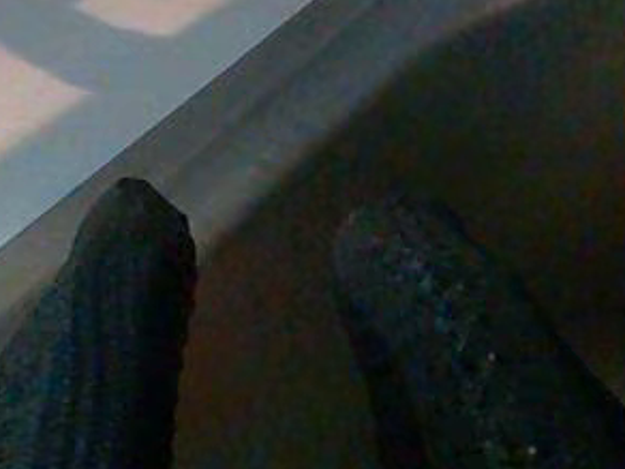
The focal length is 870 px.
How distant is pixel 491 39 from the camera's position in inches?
9.26

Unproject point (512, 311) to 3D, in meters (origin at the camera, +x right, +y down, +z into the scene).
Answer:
(0.017, 0.006, 0.075)

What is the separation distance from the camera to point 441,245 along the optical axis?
85 millimetres

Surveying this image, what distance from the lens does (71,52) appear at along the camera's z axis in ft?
0.80

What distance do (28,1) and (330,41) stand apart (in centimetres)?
12.2

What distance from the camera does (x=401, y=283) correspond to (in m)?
0.08

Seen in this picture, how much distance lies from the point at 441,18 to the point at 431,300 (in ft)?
0.55

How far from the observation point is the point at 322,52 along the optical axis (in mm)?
221

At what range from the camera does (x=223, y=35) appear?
0.24m

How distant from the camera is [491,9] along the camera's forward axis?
9.28 inches

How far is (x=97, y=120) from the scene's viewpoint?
209 millimetres

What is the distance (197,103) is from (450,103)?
69mm

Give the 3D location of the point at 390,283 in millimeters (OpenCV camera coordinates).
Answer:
(7, 5, 85)

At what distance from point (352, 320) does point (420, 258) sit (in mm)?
14

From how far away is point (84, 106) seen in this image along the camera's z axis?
216mm

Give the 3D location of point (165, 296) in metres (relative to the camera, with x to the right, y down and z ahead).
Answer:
(-0.014, 0.006, 0.081)

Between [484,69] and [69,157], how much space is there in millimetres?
114
